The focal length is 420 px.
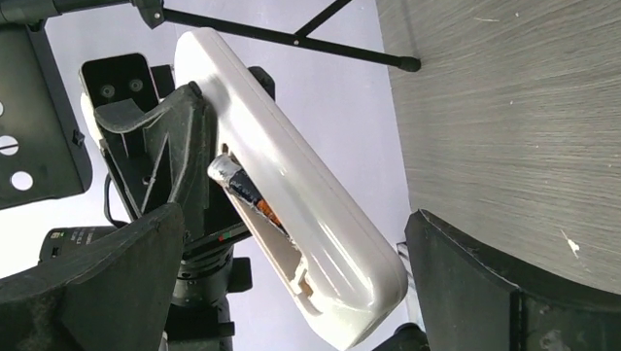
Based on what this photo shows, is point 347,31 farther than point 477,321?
Yes

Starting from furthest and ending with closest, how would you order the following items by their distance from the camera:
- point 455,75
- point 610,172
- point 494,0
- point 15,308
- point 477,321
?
point 455,75 > point 494,0 > point 610,172 > point 477,321 > point 15,308

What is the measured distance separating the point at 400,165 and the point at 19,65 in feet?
1.808

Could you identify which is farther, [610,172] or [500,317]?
[610,172]

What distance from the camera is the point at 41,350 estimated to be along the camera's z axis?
0.068 m

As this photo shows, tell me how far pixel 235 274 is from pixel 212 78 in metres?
0.196

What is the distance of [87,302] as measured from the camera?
0.083 m

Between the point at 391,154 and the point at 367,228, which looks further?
the point at 391,154

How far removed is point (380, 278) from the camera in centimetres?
11.6

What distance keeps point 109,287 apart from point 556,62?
32.9 centimetres

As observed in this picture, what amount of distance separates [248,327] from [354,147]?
1.138ft

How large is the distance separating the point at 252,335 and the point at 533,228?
0.493m

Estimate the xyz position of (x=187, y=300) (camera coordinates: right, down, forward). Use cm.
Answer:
(-8.4, 8.6, 28.6)

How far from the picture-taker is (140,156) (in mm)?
220

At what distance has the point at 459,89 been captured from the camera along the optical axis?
17.39 inches

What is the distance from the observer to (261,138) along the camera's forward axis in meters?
0.140

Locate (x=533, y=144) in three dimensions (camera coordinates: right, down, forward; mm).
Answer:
(185, -26, 350)

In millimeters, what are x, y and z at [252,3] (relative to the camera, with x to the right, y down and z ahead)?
(-92, -269, 650)

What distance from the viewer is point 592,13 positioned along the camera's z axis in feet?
0.882

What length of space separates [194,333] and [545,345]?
26.6 centimetres

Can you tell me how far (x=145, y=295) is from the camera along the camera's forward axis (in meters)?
0.113

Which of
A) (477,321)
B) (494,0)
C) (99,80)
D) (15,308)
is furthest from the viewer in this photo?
(494,0)

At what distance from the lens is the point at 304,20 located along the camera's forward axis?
666mm
